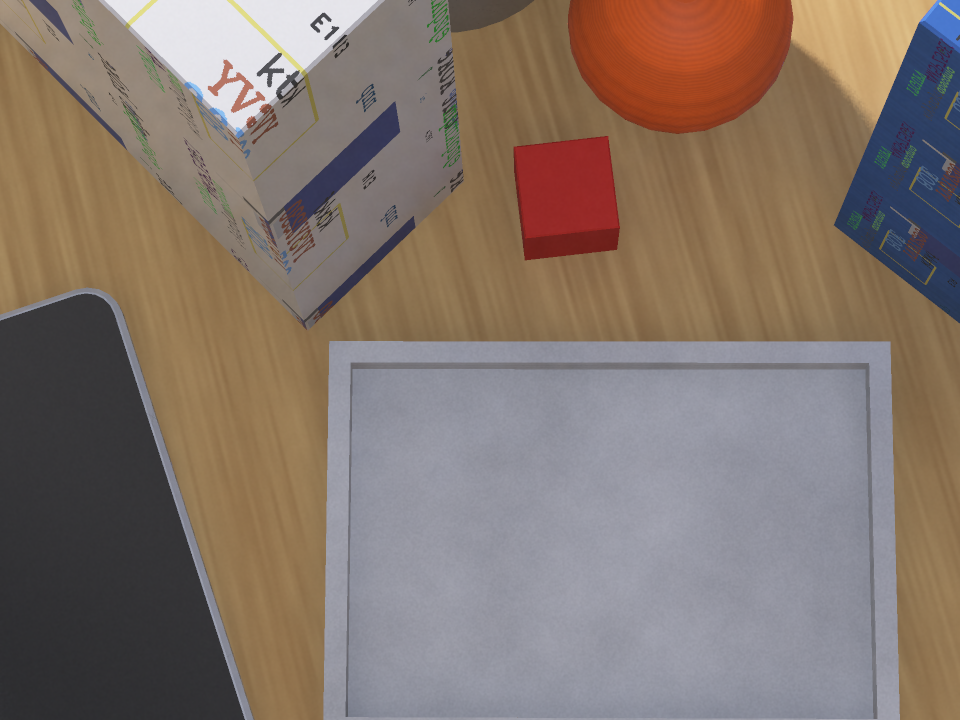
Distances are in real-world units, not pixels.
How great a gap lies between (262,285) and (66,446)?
0.227 ft

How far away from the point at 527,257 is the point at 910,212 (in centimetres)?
11.1

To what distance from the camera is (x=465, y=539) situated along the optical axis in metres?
0.762

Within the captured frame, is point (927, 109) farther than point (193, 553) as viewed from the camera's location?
No

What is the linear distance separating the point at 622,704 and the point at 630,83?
0.164 meters

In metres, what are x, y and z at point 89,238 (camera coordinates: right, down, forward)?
(-0.108, -0.034, 0.784)

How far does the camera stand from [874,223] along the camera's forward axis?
752 millimetres

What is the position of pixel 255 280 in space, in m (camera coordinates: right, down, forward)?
(-0.062, -0.022, 0.781)

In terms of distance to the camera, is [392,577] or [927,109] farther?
[392,577]

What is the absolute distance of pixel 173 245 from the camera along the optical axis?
2.569ft

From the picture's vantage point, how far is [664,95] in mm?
745

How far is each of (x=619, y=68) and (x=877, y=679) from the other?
174mm

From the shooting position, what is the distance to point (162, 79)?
0.615 metres

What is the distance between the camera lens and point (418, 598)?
2.491 ft

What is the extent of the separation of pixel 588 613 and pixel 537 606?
0.045 ft

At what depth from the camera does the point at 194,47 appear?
0.595 m

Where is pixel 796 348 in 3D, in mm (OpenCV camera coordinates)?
(85, -3, 762)

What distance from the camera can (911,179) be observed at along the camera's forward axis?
0.700 m

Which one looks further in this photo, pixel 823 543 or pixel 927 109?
pixel 823 543

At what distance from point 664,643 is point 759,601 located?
1.09 inches

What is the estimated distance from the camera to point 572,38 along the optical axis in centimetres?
75.9
